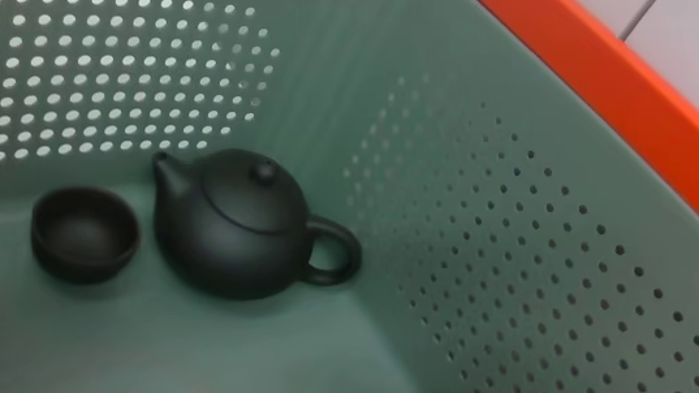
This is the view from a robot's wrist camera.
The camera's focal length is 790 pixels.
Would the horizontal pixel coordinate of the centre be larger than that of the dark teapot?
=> Yes.
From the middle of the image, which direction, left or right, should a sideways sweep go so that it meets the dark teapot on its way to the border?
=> Left.
